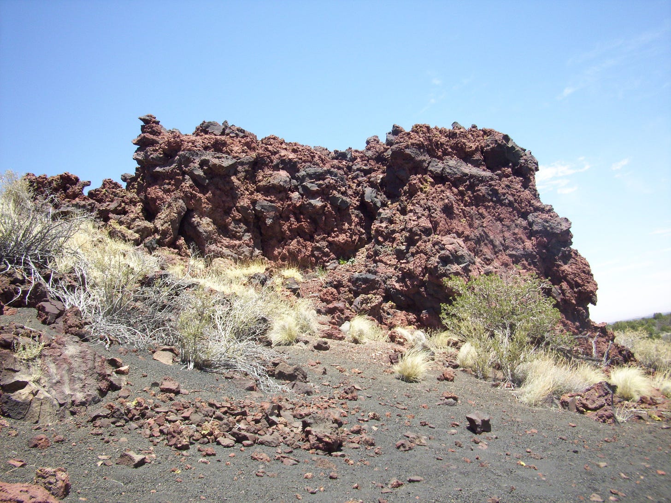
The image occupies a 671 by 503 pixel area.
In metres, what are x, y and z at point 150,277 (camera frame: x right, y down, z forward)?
(-3.21, 0.45, 7.57)

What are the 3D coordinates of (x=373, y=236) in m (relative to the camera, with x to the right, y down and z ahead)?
(1.00, -0.38, 11.38)

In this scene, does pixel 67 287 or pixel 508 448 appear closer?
pixel 508 448

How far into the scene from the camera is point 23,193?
32.4ft

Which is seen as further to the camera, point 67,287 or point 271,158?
point 271,158

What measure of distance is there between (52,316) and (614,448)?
7062 mm

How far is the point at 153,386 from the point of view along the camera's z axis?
487 cm

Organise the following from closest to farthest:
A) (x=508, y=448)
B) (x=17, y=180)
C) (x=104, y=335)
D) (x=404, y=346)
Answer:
(x=508, y=448) < (x=104, y=335) < (x=404, y=346) < (x=17, y=180)

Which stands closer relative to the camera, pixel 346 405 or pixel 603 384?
pixel 346 405

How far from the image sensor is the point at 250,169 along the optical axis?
1210cm

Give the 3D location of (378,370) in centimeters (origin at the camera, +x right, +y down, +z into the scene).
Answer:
(70, 193, 708)

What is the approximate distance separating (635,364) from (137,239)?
1243 cm

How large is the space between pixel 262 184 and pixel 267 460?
353 inches

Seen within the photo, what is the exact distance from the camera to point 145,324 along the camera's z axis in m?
6.68

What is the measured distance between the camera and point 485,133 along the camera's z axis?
11.9m

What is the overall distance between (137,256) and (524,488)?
756 cm

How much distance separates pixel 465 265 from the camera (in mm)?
9320

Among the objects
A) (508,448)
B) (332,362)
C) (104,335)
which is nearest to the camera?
(508,448)

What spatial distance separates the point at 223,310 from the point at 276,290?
2.82 metres

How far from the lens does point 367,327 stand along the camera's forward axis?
9.13m

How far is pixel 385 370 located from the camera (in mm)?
7027

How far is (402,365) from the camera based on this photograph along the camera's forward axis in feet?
22.1

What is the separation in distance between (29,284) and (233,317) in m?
2.98
